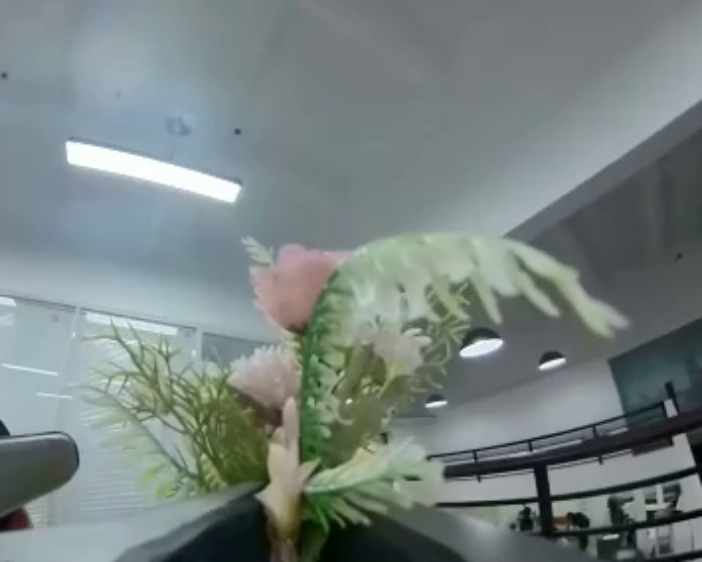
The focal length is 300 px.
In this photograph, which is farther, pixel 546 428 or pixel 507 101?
pixel 546 428

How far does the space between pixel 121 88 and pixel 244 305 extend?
2.404m

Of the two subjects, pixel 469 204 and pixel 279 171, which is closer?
pixel 469 204

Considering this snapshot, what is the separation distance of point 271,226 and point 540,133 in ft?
9.026

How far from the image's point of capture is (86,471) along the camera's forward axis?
138.0 cm

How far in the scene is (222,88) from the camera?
2.193m

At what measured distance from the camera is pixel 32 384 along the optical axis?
57.28 inches

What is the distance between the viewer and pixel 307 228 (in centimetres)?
361.7

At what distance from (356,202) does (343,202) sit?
25.7cm

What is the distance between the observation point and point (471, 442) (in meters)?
7.039

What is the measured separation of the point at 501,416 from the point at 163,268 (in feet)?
25.546

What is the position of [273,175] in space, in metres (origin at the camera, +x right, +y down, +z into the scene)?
(-0.758, -1.103, 2.975)

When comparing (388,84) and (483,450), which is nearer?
(388,84)

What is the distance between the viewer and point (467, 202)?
6.679ft

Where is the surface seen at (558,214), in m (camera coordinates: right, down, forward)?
(1.199, -0.412, 1.619)

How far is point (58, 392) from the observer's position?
5.115ft

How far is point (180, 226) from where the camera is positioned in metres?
3.034

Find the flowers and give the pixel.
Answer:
(349, 345)
